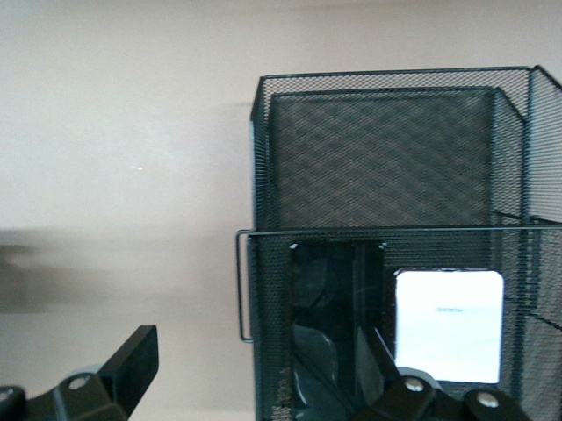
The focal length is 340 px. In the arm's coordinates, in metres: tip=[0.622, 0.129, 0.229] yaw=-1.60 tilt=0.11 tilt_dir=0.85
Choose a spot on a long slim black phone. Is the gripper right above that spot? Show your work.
Long slim black phone: at (325, 330)
Where the gripper would land: (279, 281)
Error right in the picture ≈ 0.035 m
Error up in the picture ≈ -0.036 m
Picture right, in the arm's axes = (cos(yaw), sin(yaw)) = (cos(-1.60), sin(-1.60)) = (-0.029, -1.000)
Picture up, in the arm's axes = (-sin(yaw), cos(yaw)) = (1.000, -0.029)
Move = error right × picture right + error up × picture up = 0.035 × (-0.029, -1.000) + (-0.036) × (1.000, -0.029) = (-0.037, -0.034) m
New position = tip + move = (0.622, 0.129) + (-0.037, -0.034) = (0.585, 0.095) m
Distance to move = √((-0.037)² + (-0.034)²) = 0.050 m
Lined up (within 0.02 m)? 0.050 ≥ 0.02, so no
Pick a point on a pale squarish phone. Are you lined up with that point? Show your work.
Pale squarish phone: at (448, 325)
Where the gripper would land: (279, 281)
Error right in the picture ≈ 0.125 m
Error up in the picture ≈ -0.030 m
Picture right, in the arm's axes = (cos(yaw), sin(yaw)) = (cos(-1.60), sin(-1.60)) = (-0.029, -1.000)
Picture up, in the arm's axes = (-sin(yaw), cos(yaw)) = (1.000, -0.029)
Move = error right × picture right + error up × picture up = 0.125 × (-0.029, -1.000) + (-0.030) × (1.000, -0.029) = (-0.034, -0.124) m
New position = tip + move = (0.622, 0.129) + (-0.034, -0.124) = (0.588, 0.005) m
Distance to move = √((-0.034)² + (-0.124)²) = 0.129 m
Lined up (within 0.02 m)? 0.129 ≥ 0.02, so no
